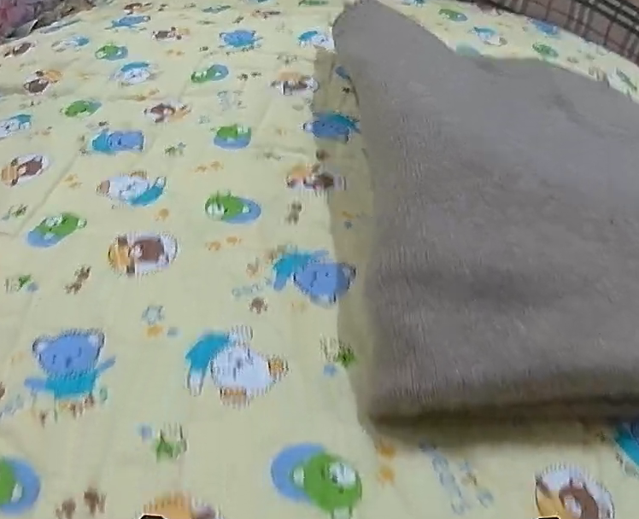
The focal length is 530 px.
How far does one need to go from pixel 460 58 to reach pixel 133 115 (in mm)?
210

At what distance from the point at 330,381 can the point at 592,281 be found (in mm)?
106

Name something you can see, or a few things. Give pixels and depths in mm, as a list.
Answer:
- yellow bear-print bedspread (20, 321): 188 mm
- beige fleece cloth (558, 236): 190 mm

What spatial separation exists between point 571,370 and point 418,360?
2.11 inches

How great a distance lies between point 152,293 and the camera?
208 millimetres

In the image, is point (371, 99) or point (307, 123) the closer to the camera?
point (371, 99)

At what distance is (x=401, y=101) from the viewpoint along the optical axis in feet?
0.781

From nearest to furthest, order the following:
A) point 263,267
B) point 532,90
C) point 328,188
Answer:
point 263,267 → point 328,188 → point 532,90

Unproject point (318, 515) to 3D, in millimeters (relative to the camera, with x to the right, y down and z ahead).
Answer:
(-1, 74, 141)

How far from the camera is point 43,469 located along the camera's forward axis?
0.141 m

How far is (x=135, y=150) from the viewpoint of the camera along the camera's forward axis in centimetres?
29.3

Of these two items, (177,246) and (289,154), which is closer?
(177,246)

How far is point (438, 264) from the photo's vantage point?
180 mm

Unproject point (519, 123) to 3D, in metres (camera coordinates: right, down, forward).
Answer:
(0.093, -0.069, 0.237)

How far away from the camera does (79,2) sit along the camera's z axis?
46.4 centimetres

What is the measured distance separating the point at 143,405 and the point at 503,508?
0.124 m

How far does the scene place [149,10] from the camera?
44.9 centimetres

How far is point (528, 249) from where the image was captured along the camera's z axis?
18.3 cm
